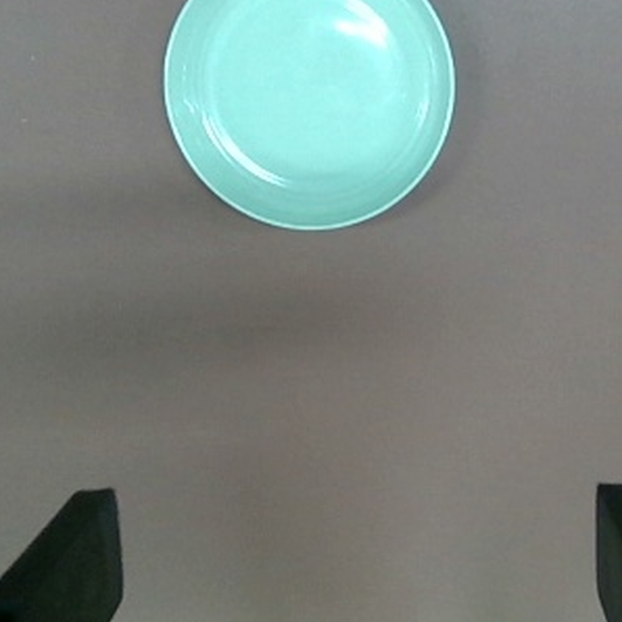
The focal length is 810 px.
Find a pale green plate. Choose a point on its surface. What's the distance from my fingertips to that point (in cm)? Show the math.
Where the fingertips would meet: pixel (358, 499), depth ~ 16.4 cm
Pale green plate: pixel (307, 55), depth ~ 56.5 cm
Forward = object depth - fingertip depth = 56.5 - 16.4 = 40.1 cm
Right of the fingertips ~ -6.2 cm
Down from the fingertips ~ -16.5 cm
Total distance = sqrt(forward**2 + right**2 + down**2) = sqrt(40.1**2 + (-6.2)**2 + (-16.5)**2) = 43.8 cm
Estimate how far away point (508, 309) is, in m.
0.603
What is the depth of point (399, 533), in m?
0.638
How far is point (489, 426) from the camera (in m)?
0.621
